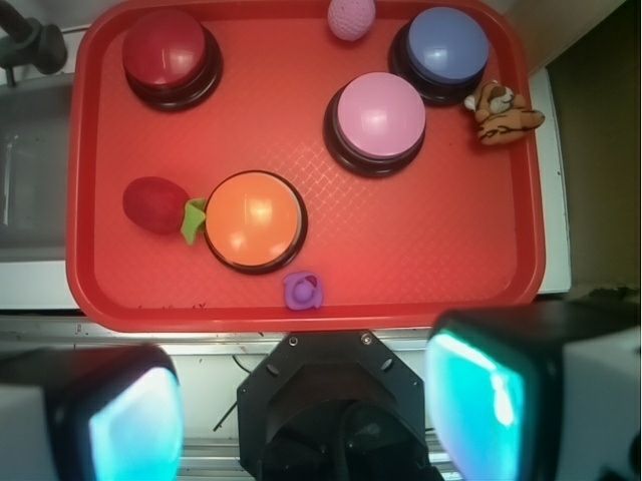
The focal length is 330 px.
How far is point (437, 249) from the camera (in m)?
0.290
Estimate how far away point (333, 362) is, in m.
0.268
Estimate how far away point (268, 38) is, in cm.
29.8
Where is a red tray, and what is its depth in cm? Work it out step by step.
Location: (522, 291)
Edges: (69, 166), (537, 166)
Span in pixels = 537 − 69 = 468 px
Real span ≈ 40.8 cm
Distance = focal length × real span / span in pixels = 330 × 40.8 / 468 = 28.8 cm
